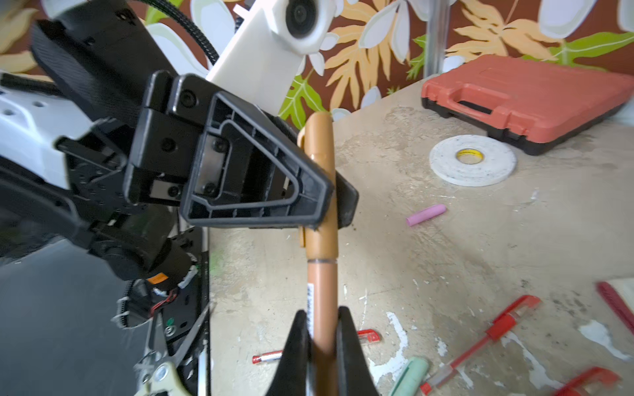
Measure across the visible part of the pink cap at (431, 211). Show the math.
Physical span ~ 6.1 cm
Edge pixels: (407, 222), (445, 206)
Span in the image = sqrt((445 - 407)**2 + (222 - 206)**2) = 41 px
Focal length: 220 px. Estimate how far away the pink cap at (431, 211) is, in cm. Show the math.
Distance = focal length * physical span / span in the image = 220 * 6.1 / 41 = 32.7 cm
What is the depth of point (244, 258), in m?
0.37
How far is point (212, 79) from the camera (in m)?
0.13
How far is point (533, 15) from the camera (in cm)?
43.3
